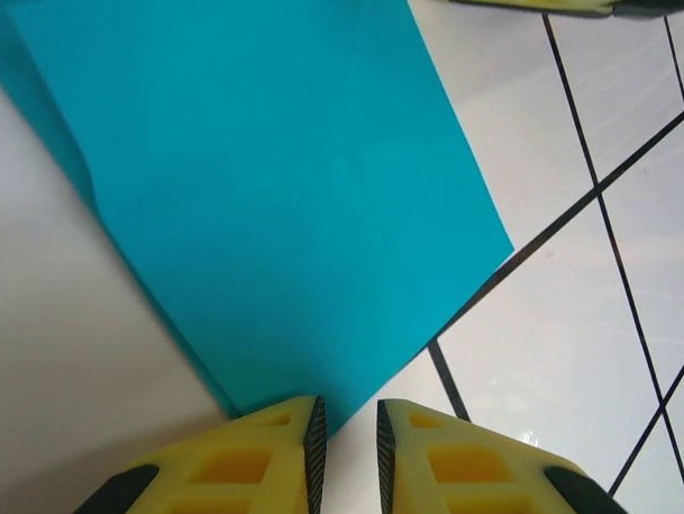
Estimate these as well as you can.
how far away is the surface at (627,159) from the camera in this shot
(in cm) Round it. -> 18 centimeters from the camera.
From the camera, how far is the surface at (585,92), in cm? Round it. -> About 16 centimeters.
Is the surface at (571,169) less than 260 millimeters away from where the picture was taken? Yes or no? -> yes
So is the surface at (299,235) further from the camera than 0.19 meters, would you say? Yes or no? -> no
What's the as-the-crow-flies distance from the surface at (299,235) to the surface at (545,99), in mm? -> About 106 millimeters apart.
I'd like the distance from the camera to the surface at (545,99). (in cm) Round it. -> Somewhere near 15 centimeters.
